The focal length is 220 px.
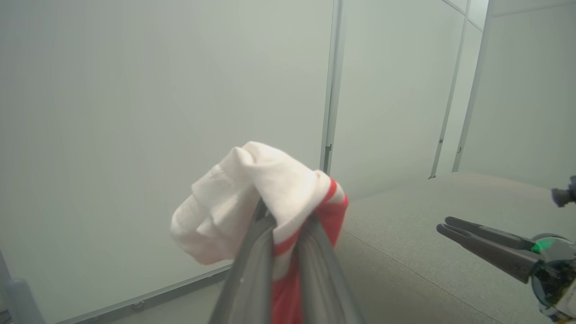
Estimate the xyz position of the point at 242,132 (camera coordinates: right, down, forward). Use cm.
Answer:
(-14.9, -12.8, 71.8)

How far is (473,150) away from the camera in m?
1.353

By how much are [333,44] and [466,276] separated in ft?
2.683

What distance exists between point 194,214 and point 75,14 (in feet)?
2.046

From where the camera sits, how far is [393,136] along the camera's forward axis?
3.930 ft

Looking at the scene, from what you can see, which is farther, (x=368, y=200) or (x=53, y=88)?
(x=368, y=200)

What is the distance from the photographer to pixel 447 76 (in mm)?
1314

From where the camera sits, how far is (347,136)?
3.307ft

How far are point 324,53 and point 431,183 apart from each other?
71.1 cm

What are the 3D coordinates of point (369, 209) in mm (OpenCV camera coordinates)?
(252, 117, 675)

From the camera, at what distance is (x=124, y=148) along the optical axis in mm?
544

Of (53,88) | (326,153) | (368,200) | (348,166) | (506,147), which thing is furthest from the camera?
(506,147)

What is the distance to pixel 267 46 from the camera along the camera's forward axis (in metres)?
0.684

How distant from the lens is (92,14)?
1.446 feet

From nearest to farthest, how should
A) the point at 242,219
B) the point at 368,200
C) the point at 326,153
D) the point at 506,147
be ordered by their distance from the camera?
the point at 242,219, the point at 368,200, the point at 326,153, the point at 506,147

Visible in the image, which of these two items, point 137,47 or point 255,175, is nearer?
point 255,175

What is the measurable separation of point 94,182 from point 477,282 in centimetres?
86.6

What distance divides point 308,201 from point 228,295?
0.118 feet

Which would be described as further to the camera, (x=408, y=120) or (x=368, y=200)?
(x=408, y=120)

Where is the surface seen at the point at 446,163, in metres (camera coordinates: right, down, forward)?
(1.143, -0.065, 1.550)

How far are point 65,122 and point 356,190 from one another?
112.8 centimetres

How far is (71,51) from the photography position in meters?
0.439

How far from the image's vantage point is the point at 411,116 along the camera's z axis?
1.227 meters
